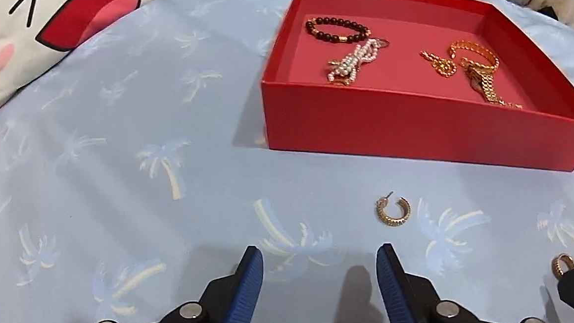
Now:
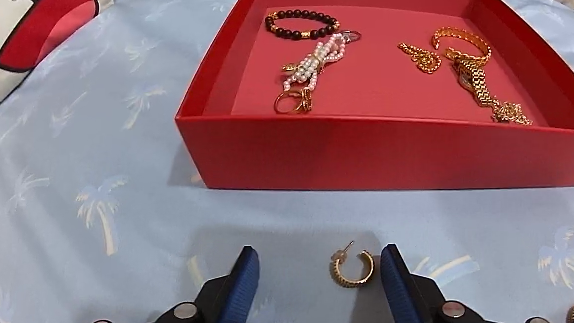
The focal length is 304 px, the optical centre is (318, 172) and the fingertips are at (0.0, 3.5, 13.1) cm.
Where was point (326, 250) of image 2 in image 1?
[370, 199]
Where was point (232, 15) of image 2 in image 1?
[289, 13]
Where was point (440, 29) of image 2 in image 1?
[456, 42]
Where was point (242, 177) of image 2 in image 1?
[302, 138]
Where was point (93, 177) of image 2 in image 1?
[155, 138]
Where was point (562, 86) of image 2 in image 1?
[559, 91]
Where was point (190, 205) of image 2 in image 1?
[255, 159]
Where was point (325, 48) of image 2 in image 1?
[362, 50]
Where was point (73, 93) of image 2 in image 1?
[123, 72]
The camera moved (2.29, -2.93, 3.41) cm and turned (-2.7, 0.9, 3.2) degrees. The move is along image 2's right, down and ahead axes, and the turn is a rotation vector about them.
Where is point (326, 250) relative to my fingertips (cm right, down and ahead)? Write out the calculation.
Same point in image 1: (370, 199)
Lens distortion: small
With the camera's turn undone = (370, 199) rotated by (2.7, -0.9, -3.2) degrees = (366, 182)
Shift in y = 182 - 250 = -68 px
Pixels from centre = 182 - 172 = 10 px
Depth = (focal length * move down - pixels from centre * move ahead) / shift = (304 * (-2.93) - 10 * 3.41) / (-68) = (-890.72 - 34.1) / (-68) = -924.82 / (-68) = 13.6 cm
Right of the camera = (x - centre x) * depth / focal length = (326 - 318) * 13.6 / 304 = 0.4 cm
Down from the camera = (y - centre y) * depth / focal length = (250 - 172) * 13.6 / 304 = 3.5 cm
Offset = (right, down, depth) - fingertips = (0.4, 3.5, 13.6) - (0.0, 3.5, 13.1) = (0.4, 0.0, 0.5) cm
Would closing now pinch that exact spot? yes
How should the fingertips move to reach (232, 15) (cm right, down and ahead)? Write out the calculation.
Same point in image 1: (289, 13)
Lens distortion: too large to triangulate
Estimated depth ≈ 17.8 cm
Right of the camera ≈ -5.7 cm
Down from the camera ≈ -10.4 cm
Offset = (right, down, depth) - fingertips = (-5.7, -10.4, 17.8) - (0.0, 3.5, 13.1) = (-5.7, -13.9, 4.7) cm
Would closing now pinch that exact spot? no
